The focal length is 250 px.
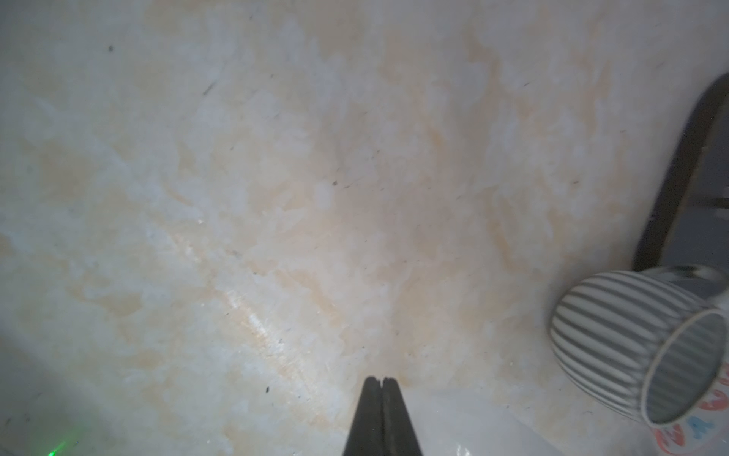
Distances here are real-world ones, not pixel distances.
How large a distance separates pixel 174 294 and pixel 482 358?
233 mm

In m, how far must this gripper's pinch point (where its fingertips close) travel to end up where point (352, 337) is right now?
0.094

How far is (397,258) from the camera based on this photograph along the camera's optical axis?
0.598 feet

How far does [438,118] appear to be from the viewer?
16.7 centimetres

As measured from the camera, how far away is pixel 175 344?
158 millimetres

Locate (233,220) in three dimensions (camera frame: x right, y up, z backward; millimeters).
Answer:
(-83, 12, -152)

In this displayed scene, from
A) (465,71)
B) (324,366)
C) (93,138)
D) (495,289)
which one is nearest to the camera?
(93,138)

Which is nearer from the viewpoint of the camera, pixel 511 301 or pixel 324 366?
pixel 324 366

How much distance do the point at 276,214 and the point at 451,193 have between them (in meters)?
0.118

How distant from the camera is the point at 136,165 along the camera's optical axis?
0.440ft

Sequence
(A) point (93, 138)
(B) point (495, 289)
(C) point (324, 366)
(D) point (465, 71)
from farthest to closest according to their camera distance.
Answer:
(B) point (495, 289), (C) point (324, 366), (D) point (465, 71), (A) point (93, 138)

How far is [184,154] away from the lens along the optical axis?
0.455ft

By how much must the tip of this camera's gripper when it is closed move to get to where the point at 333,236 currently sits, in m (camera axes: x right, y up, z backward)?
(-0.026, 0.054, -0.073)

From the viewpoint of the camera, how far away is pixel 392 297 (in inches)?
7.41

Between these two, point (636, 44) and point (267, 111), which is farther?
point (636, 44)

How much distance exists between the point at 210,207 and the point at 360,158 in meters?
0.093

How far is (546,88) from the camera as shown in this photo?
18.1 cm

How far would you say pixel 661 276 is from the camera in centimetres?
20.7

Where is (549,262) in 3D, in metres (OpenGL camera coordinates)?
(0.148, -0.016, -0.215)

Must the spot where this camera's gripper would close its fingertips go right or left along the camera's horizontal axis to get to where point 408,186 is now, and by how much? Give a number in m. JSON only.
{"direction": "right", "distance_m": 0.024}

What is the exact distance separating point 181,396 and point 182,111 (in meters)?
0.164

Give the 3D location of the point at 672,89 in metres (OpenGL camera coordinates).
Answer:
(0.241, 0.116, -0.206)

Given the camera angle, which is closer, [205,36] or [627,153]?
[205,36]

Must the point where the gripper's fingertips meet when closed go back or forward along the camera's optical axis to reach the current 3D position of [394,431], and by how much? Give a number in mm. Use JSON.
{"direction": "back", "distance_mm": 28}

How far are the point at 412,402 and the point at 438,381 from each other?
0.027 meters

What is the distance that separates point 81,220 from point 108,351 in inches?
2.85

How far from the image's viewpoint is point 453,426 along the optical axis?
227 millimetres
